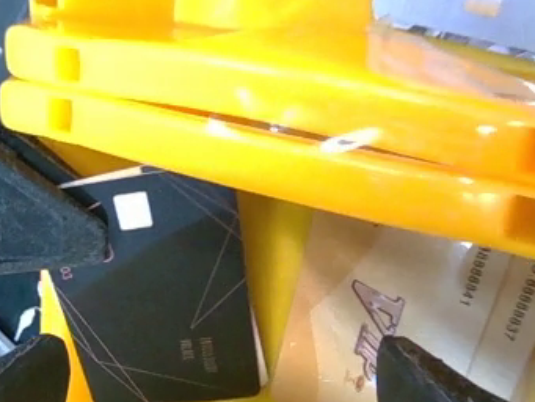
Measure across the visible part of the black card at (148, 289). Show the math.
True size ≈ 5.3 cm
Opposite edges: (60, 306), (245, 272)
Apparent size = √((245 − 60)² + (306 − 272)²) = 188 px
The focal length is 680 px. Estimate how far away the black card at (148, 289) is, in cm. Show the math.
Distance from the camera = focal length × true size ÷ apparent size = 680 × 5.3 ÷ 188 = 19.2 cm
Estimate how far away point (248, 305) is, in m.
0.198
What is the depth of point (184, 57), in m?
0.118
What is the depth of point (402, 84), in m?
0.102
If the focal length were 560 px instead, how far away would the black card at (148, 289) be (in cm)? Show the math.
Distance from the camera = focal length × true size ÷ apparent size = 560 × 5.3 ÷ 188 = 15.8 cm
